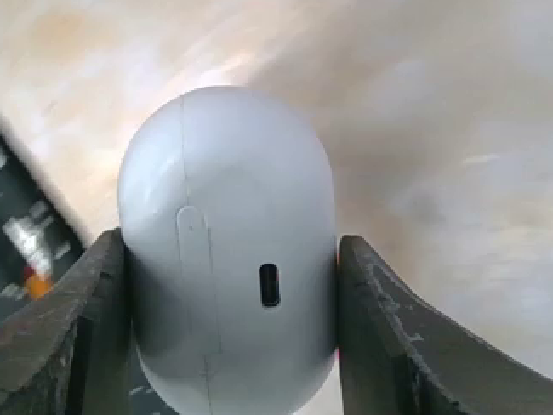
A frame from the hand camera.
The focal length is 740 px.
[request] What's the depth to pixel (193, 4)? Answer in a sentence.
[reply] I'd estimate 17.8 centimetres.
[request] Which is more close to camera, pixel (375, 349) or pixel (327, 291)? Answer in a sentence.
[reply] I'd say pixel (375, 349).
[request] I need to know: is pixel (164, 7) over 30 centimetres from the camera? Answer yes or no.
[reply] no
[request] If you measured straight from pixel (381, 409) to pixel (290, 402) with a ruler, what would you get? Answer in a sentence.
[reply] It comes to 3.7 centimetres.
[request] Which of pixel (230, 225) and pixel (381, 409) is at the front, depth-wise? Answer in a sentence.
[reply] It's pixel (381, 409).
